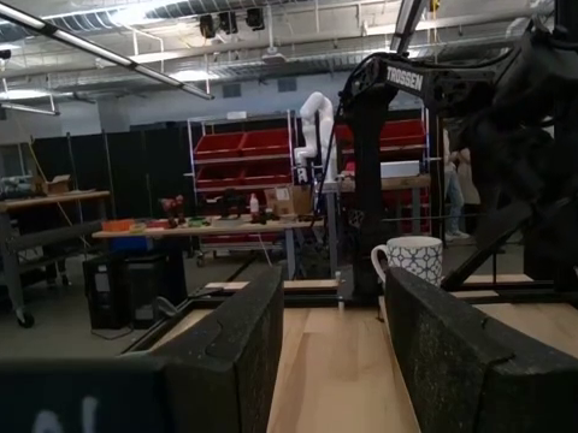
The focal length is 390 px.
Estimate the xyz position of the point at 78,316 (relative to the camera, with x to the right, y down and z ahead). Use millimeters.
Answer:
(-1682, 807, 3176)

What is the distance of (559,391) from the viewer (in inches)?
1.73

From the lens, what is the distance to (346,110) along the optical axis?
0.695 metres

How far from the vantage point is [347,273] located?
793 millimetres

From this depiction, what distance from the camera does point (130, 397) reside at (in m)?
0.035

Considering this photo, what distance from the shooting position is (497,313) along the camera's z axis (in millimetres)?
670

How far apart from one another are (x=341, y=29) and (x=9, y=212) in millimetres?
3760

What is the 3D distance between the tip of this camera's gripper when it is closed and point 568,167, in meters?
0.353

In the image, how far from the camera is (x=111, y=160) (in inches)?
174.18

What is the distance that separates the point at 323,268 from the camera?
288.1 cm

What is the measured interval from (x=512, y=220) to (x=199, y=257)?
385.0 cm

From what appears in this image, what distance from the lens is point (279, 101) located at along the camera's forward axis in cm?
506.4

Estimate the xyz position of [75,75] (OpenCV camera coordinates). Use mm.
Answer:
(-2673, -1773, 4986)

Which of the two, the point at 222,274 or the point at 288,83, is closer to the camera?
the point at 222,274

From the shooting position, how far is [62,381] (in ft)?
0.120

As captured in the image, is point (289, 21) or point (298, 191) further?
point (289, 21)

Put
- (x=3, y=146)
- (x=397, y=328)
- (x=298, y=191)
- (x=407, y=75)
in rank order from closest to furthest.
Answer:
1. (x=397, y=328)
2. (x=407, y=75)
3. (x=298, y=191)
4. (x=3, y=146)

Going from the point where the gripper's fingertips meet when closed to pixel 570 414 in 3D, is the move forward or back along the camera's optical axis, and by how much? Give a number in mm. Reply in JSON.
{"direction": "back", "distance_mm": 66}

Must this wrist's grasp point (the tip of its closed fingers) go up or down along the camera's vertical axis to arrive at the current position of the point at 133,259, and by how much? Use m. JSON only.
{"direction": "down", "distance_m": 0.286}

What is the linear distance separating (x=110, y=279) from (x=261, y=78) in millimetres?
3307

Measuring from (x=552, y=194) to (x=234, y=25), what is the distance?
447.9 cm

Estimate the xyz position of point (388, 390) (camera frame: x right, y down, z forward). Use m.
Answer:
(0.122, 0.213, 0.468)

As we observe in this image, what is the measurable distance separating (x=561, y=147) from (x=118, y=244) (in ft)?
10.151

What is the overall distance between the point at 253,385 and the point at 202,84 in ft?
17.993

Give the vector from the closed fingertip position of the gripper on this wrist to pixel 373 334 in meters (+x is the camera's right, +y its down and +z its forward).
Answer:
(0.123, 0.172, 0.514)

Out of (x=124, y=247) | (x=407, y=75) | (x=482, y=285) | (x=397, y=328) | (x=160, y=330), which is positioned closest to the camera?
(x=397, y=328)
